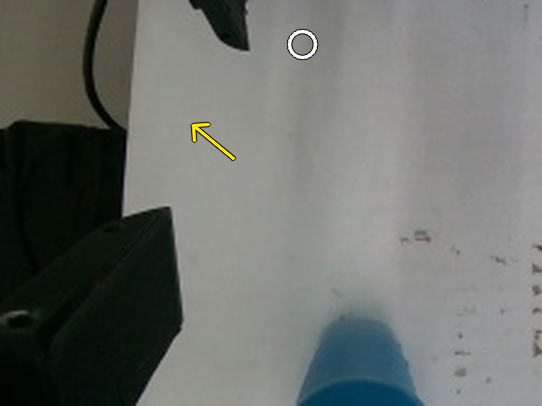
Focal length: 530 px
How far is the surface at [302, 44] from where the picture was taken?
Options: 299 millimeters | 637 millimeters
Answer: 299 millimeters
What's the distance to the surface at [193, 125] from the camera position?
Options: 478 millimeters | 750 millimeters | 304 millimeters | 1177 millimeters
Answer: 304 millimeters
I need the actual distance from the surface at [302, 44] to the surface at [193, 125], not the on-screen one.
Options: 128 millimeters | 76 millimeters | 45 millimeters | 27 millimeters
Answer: 76 millimeters
